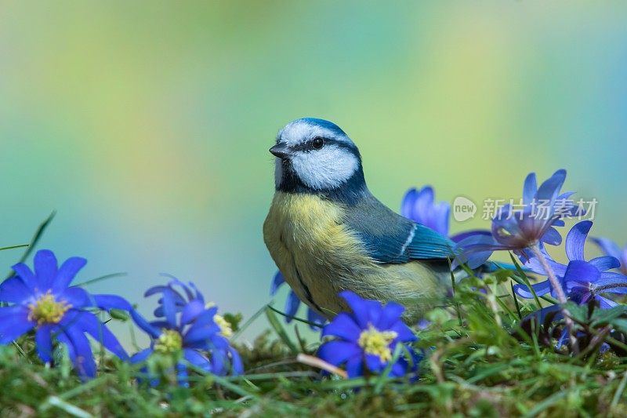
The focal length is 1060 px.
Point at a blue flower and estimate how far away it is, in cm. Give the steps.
Pixel: (522, 223)
Opposite edges: (453, 265), (570, 193)
Size in pixels = √((570 - 453)² + (265 - 193)²) = 137 px
Real size ≈ 4.2 cm
Distance = focal length · real size / size in pixels = 1060 · 4.2 / 137 = 32.5 cm
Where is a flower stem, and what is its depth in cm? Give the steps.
Pixel: (559, 293)
Opposite edges: (537, 244), (578, 350)
Size in pixels = √((578 - 537)² + (350 - 244)²) = 114 px
Real size ≈ 3.3 cm
Distance = focal length · real size / size in pixels = 1060 · 3.3 / 114 = 30.7 cm
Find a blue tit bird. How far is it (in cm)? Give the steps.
Pixel: (346, 229)
Opposite edges: (271, 147), (423, 312)
Size in pixels = √((423 - 271)² + (312 - 147)²) = 224 px
Real size ≈ 8.1 cm
Distance = focal length · real size / size in pixels = 1060 · 8.1 / 224 = 38.3 cm
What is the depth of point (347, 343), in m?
0.29
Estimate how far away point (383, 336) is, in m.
0.29
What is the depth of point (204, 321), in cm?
30.6
